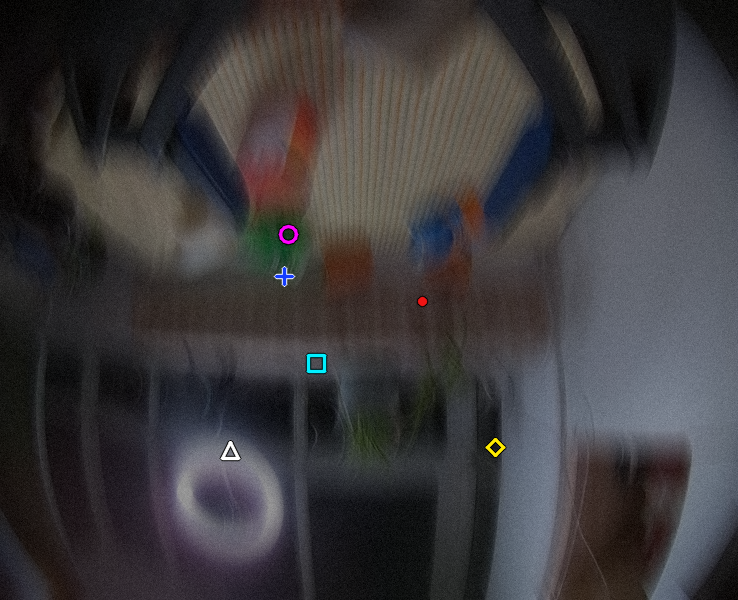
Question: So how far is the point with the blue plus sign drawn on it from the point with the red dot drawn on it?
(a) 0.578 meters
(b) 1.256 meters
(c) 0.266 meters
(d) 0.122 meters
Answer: (c) 0.266 meters

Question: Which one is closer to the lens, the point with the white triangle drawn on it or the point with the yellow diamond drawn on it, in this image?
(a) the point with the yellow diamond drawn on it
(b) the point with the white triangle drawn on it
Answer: (b) the point with the white triangle drawn on it

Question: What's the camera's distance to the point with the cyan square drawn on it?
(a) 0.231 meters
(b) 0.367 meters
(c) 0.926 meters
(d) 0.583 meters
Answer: (d) 0.583 meters

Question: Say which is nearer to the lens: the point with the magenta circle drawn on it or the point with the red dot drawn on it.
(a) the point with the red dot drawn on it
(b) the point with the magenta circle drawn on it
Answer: (b) the point with the magenta circle drawn on it

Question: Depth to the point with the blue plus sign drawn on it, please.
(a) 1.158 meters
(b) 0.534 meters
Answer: (b) 0.534 meters

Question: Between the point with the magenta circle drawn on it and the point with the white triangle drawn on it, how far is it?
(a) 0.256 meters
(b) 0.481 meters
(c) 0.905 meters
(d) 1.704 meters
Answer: (b) 0.481 meters

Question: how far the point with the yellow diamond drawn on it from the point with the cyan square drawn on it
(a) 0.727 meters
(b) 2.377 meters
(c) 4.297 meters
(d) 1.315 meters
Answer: (a) 0.727 meters

